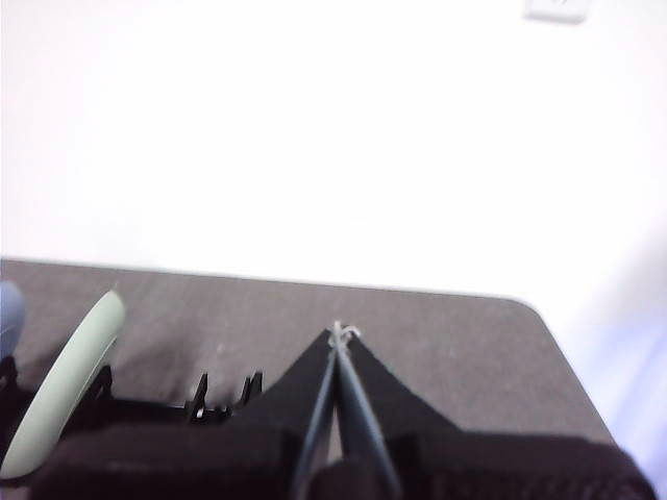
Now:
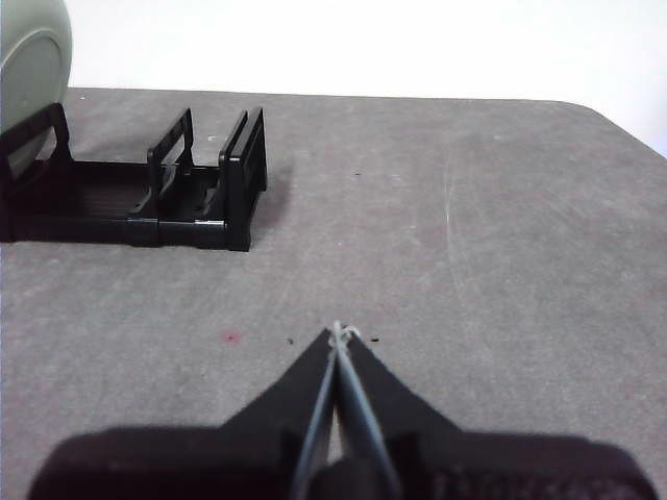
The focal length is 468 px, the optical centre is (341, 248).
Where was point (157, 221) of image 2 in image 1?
hidden
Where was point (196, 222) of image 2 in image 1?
hidden
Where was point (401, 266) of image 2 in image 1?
out of view
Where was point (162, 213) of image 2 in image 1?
hidden
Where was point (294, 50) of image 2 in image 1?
[304, 248]
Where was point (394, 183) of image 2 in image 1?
hidden
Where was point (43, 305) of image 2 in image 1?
out of view
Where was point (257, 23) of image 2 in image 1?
[277, 228]
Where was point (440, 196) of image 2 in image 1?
hidden
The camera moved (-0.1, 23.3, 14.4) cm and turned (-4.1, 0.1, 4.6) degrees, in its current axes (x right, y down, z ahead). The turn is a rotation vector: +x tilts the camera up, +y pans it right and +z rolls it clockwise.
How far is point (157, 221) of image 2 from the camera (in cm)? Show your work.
In image 1: hidden, so can't triangulate
Depth ≈ 36.1 cm
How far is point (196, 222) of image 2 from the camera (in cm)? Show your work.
In image 1: hidden, so can't triangulate
Depth ≈ 36.0 cm
